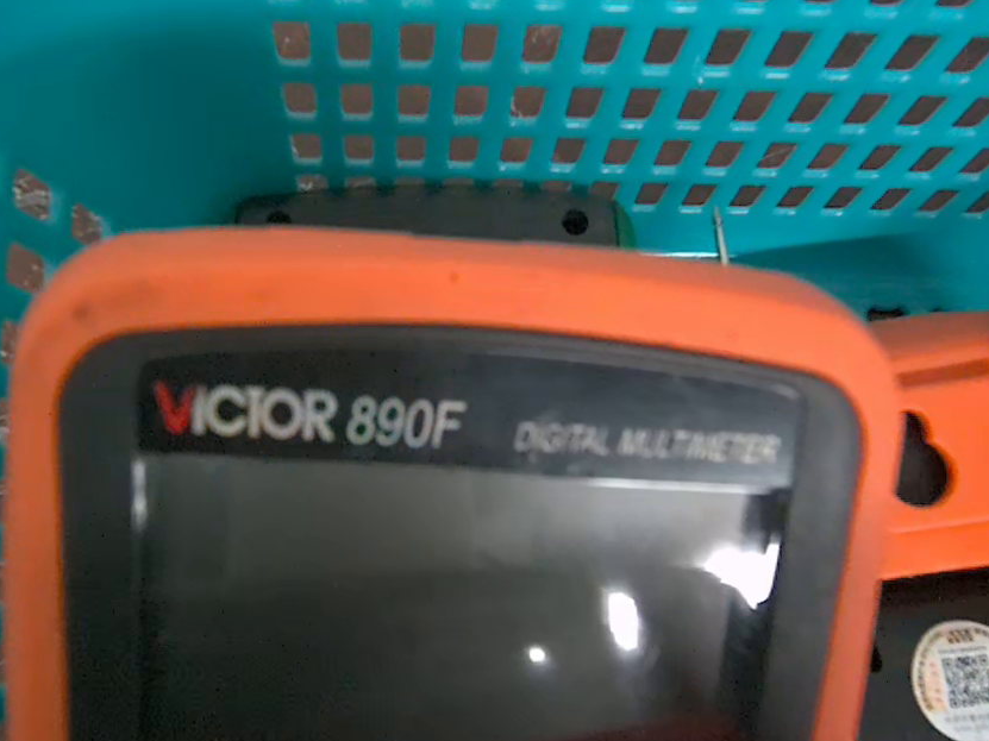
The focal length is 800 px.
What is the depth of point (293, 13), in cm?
12.8
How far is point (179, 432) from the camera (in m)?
0.066
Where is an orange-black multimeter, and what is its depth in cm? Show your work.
Pixel: (305, 399)
Opposite edges: (7, 666), (871, 643)
Span in pixels = √((871 - 7)² + (666 - 643)²) = 864 px
Real span ≈ 7.6 cm
Distance from the camera = focal length · real span / span in pixels = 800 · 7.6 / 864 = 7.0 cm
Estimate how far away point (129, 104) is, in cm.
13.2
